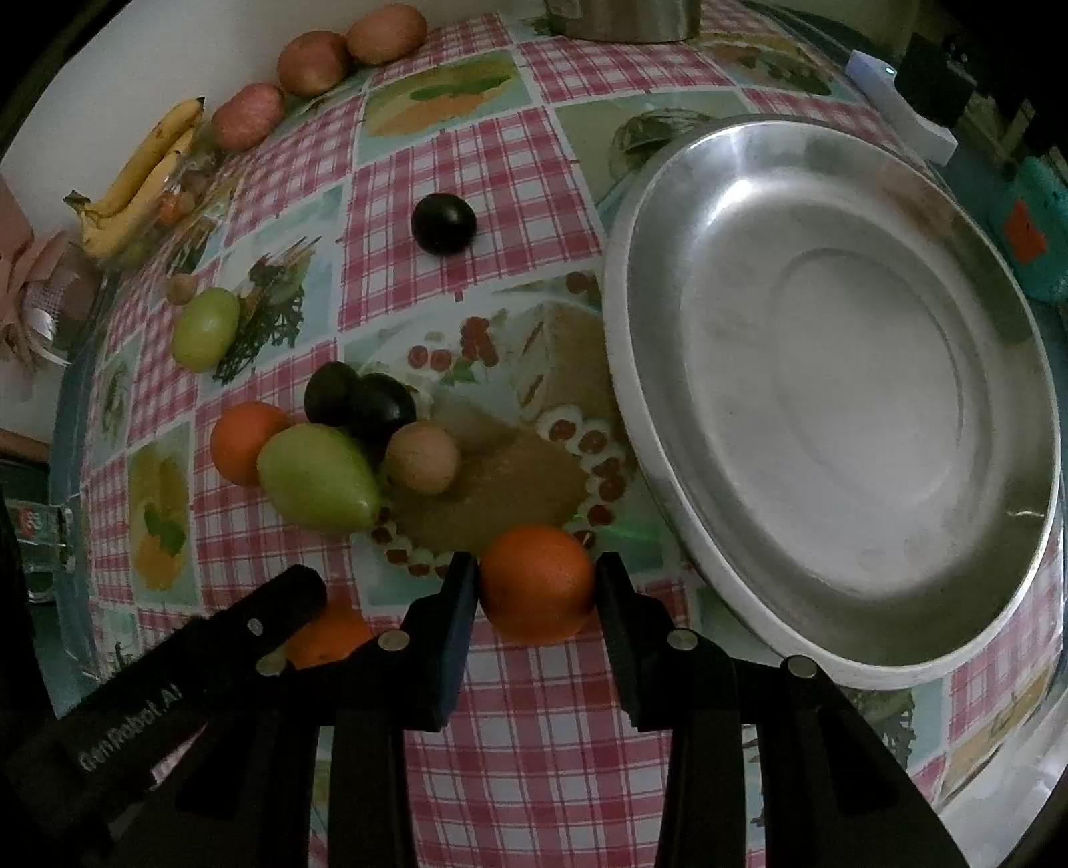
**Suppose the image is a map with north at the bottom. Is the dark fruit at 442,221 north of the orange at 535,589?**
no

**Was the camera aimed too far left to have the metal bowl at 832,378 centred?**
yes

